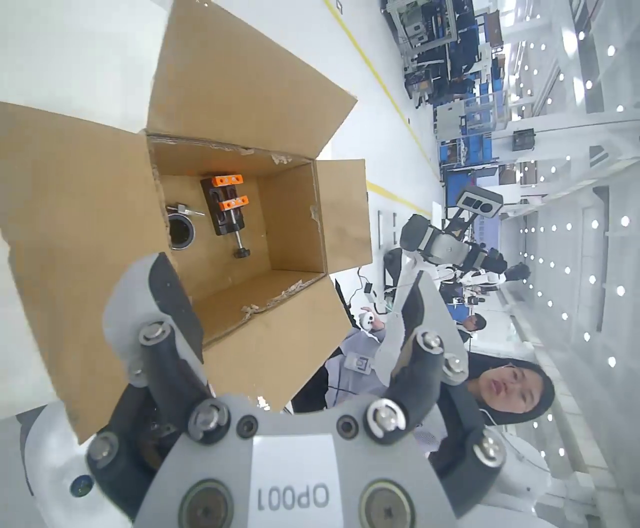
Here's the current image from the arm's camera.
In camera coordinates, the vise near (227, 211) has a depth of 17.8 in.
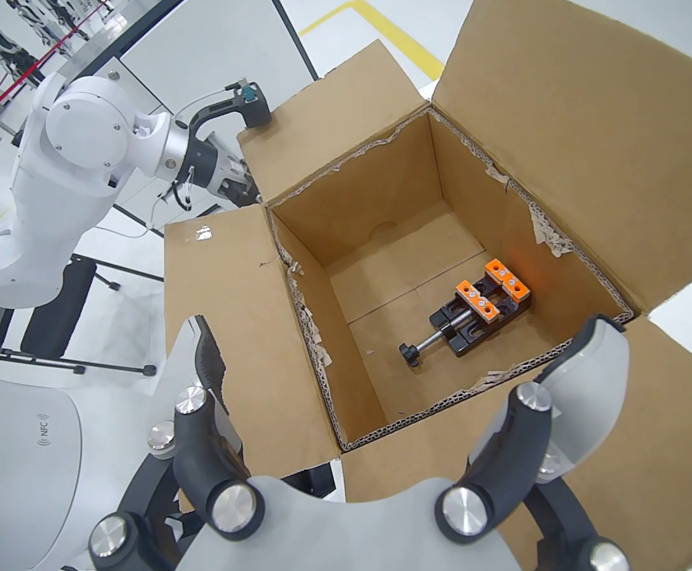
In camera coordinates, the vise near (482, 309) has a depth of 13.3 in.
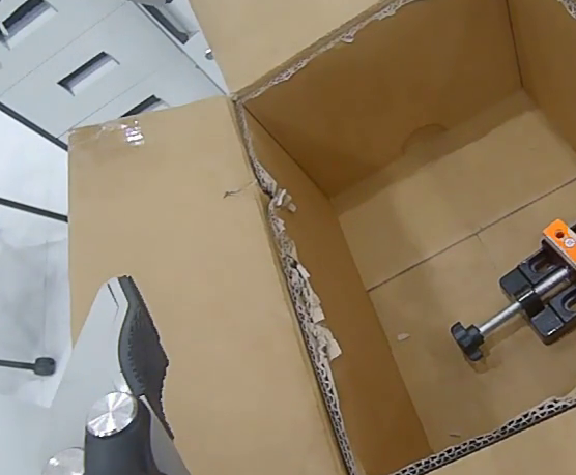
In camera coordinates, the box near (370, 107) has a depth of 17.1 in.
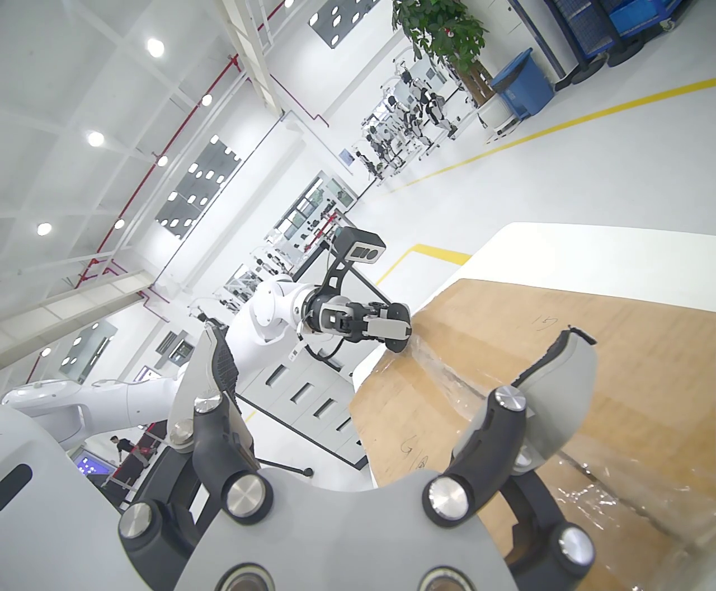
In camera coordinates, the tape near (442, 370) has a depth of 11.1 in.
